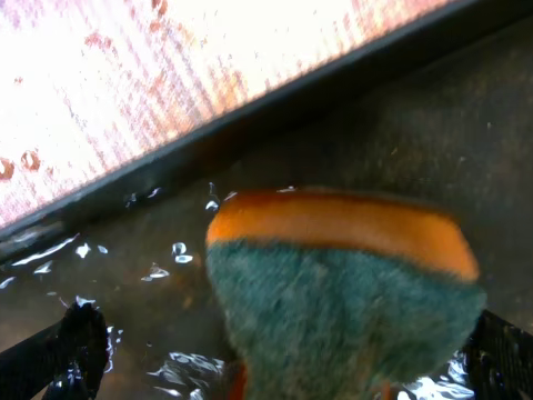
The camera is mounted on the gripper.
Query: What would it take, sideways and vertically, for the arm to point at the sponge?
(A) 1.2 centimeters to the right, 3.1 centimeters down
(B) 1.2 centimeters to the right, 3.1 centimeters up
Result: B
